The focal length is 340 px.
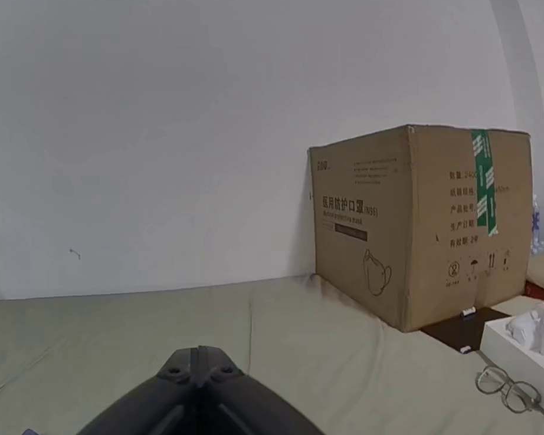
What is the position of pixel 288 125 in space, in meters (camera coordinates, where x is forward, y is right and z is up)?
(1.260, 0.070, 0.351)

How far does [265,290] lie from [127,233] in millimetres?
537

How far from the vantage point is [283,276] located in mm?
1313

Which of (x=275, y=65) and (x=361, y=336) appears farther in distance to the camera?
(x=275, y=65)

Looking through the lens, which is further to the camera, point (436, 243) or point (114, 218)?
point (114, 218)

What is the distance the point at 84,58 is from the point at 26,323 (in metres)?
0.966

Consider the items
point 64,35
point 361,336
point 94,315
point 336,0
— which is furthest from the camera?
point 336,0

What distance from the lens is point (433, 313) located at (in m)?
0.793

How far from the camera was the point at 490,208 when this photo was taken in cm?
81.2

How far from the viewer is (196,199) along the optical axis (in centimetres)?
118.6

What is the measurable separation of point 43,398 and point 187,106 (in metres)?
1.025

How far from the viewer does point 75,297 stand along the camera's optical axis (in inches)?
41.58

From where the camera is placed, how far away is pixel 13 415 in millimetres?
396

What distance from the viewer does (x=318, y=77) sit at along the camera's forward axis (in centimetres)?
127.7

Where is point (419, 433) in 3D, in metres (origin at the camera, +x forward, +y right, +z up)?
(0.424, 0.245, -0.324)

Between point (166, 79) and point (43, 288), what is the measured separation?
92.8 centimetres

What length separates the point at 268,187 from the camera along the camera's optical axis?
1261mm

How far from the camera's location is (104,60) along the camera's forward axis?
1.035 metres

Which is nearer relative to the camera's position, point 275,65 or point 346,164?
point 346,164

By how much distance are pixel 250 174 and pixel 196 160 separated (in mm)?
208

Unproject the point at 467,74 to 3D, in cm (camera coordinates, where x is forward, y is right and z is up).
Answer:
(151.9, 107.4, 72.8)

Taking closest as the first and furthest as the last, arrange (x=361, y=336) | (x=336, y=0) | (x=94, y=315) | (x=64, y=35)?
(x=361, y=336), (x=94, y=315), (x=64, y=35), (x=336, y=0)

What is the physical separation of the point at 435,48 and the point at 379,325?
1.381 metres
